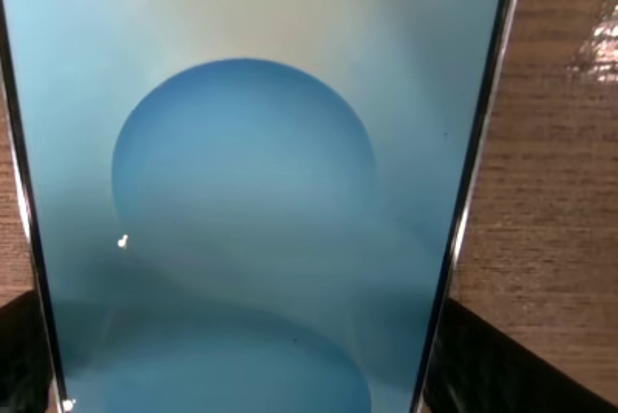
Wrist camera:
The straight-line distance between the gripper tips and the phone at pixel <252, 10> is 59 mm.
